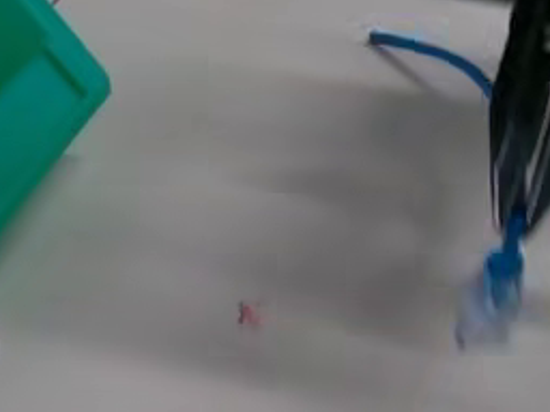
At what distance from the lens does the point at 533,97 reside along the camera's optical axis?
247mm

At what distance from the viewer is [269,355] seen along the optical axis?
0.235m

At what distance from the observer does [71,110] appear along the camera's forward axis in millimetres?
278

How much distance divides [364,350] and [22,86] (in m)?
0.133

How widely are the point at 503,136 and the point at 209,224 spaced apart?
0.305 ft

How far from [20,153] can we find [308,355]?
10.9cm

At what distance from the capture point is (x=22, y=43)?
11.06 inches

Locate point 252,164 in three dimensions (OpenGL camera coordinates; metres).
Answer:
(-0.008, 0.014, -0.300)

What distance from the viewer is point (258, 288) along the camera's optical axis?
0.831ft

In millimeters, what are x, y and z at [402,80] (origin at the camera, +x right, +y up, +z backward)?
(50, 49, -350)

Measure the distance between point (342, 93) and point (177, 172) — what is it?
0.082 meters

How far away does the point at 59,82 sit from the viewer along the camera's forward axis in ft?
0.906

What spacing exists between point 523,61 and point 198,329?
4.65 inches

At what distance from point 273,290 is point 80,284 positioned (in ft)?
0.191

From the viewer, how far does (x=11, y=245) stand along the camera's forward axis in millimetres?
262

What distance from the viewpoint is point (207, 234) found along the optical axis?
0.888 ft

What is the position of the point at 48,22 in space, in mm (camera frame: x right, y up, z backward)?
(-74, 60, -278)

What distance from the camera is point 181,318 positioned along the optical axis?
0.243 m
